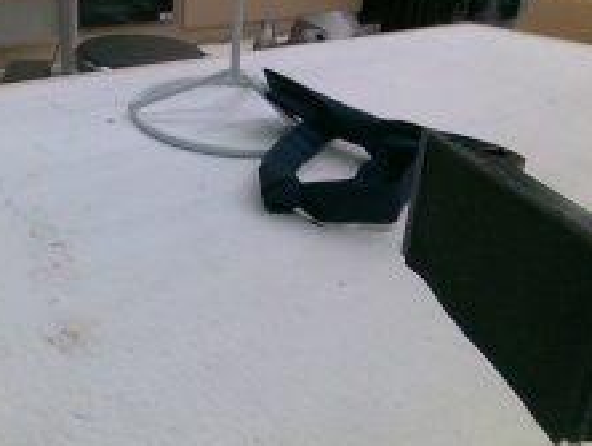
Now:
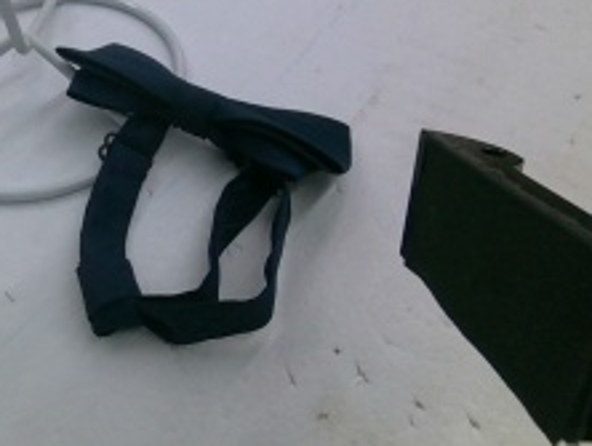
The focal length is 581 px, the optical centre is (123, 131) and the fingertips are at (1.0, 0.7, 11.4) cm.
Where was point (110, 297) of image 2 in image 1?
[281, 178]
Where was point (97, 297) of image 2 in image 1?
[271, 177]
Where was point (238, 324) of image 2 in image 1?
[373, 212]
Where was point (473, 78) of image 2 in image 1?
[582, 168]
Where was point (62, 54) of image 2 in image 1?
[267, 74]
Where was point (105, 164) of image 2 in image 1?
[282, 137]
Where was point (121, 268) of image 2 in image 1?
[290, 172]
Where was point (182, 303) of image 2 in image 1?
[335, 187]
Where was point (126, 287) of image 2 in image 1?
[293, 177]
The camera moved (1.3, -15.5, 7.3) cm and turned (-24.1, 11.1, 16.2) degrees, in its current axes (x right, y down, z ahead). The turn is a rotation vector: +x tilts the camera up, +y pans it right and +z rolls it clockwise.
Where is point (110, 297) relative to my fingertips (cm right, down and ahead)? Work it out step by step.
Same point in image 1: (281, 178)
Lens distortion: small
Corrected for the turn = (281, 178) rotated by (24.1, -11.1, -16.2) degrees = (143, -102)
Parallax in y = -102 - 297 = -399 px
Pixels from centre = -102 - 131 = -233 px
Depth = (focal length * move down - pixels from centre * move ahead) / parallax = (581 * (-15.5) - (-233) * 7.3) / (-399) = (-9005.5 - (-1700.9)) / (-399) = -7304.6 / (-399) = 18.3 cm
Right of the camera = (x - centre x) * depth / focal length = (110 - 123) * 18.3 / 581 = -0.4 cm
Down from the camera = (y - centre y) * depth / focal length = (297 - 131) * 18.3 / 581 = 5.2 cm
From the fingertips = (right, down, depth) - fingertips = (-0.4, 5.2, 18.3) - (1.0, 0.7, 11.4) = (-1.4, 4.5, 6.9) cm
Would the fingertips close on that exact spot? no
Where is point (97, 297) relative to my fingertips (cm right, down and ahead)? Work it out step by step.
Same point in image 1: (271, 177)
Lens distortion: small
Corrected for the turn = (271, 177) rotated by (24.1, -11.1, -16.2) degrees = (133, -100)
Parallax in y = -100 - 297 = -397 px
Pixels from centre = -100 - 131 = -231 px
Depth = (focal length * move down - pixels from centre * move ahead) / parallax = (581 * (-15.5) - (-231) * 7.3) / (-397) = (-9005.5 - (-1686.3)) / (-397) = -7319.2 / (-397) = 18.4 cm
Right of the camera = (x - centre x) * depth / focal length = (97 - 123) * 18.4 / 581 = -0.8 cm
Down from the camera = (y - centre y) * depth / focal length = (297 - 131) * 18.4 / 581 = 5.3 cm
From the fingertips = (right, down, depth) - fingertips = (-0.8, 5.3, 18.4) - (1.0, 0.7, 11.4) = (-1.8, 4.6, 7.0) cm
Would the fingertips close on that exact spot? no
